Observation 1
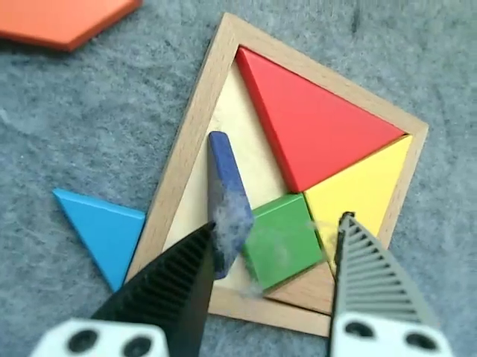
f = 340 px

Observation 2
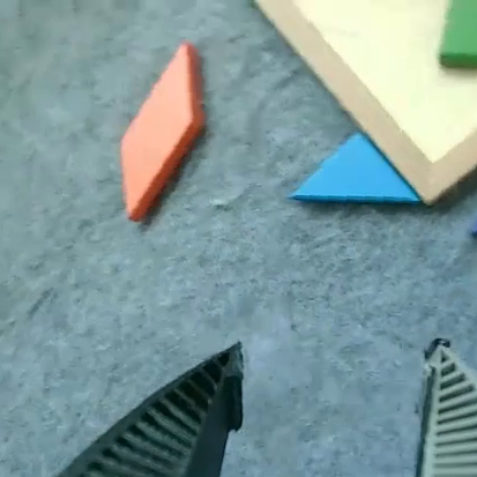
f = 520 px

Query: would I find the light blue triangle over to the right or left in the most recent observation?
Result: Right
